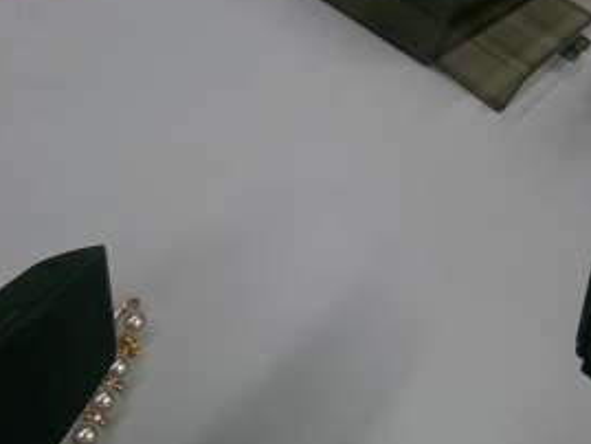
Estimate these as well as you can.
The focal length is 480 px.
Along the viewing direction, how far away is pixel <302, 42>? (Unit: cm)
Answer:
It's roughly 34.5 centimetres from the lens.
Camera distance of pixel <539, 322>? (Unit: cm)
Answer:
23.8 centimetres from the camera.
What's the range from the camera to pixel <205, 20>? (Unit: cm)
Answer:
Close to 34.1 centimetres.
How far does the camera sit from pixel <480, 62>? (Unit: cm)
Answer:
Depth: 36.3 centimetres.
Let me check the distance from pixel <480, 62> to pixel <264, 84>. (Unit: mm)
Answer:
That's roughly 173 millimetres.
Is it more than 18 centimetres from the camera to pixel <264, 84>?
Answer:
Yes.
